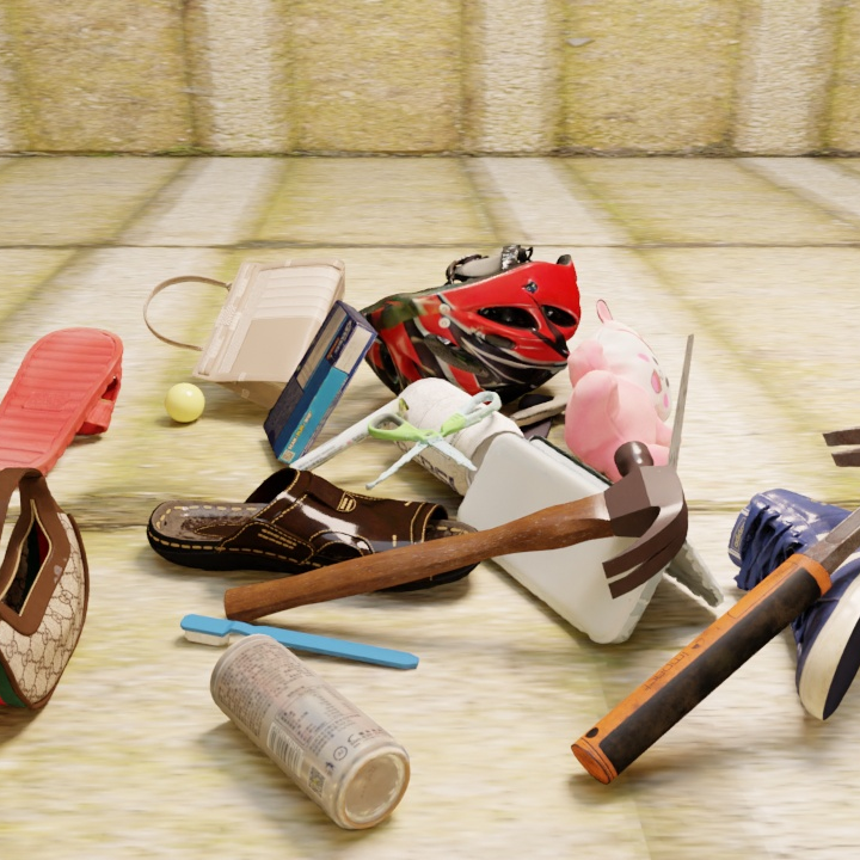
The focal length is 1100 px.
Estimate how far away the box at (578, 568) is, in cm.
83.8
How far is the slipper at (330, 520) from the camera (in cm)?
84.0
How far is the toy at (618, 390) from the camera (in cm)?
104.4
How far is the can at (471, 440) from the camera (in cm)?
98.5
